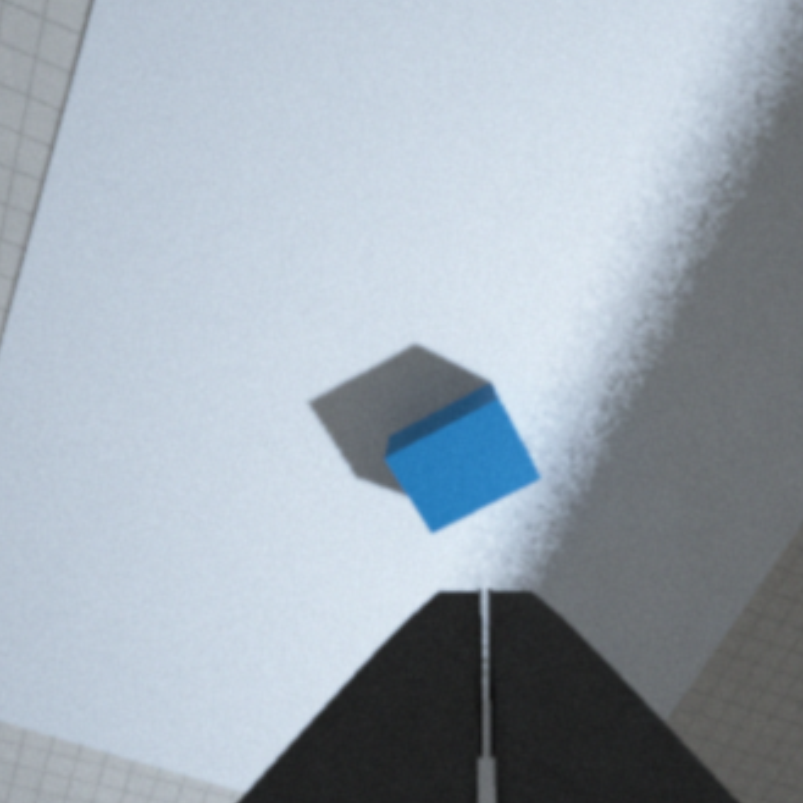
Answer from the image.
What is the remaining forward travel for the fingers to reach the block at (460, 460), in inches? Estimated 5.8 inches.
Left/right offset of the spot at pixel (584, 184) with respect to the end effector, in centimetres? Approximately 4.3 centimetres right.
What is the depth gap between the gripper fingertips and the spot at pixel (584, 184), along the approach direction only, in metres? The spot at pixel (584, 184) is 0.178 metres ahead.
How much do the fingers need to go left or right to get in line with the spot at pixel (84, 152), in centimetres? Looks like 16.0 centimetres left.
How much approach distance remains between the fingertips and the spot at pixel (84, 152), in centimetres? Looks like 16.1 centimetres.
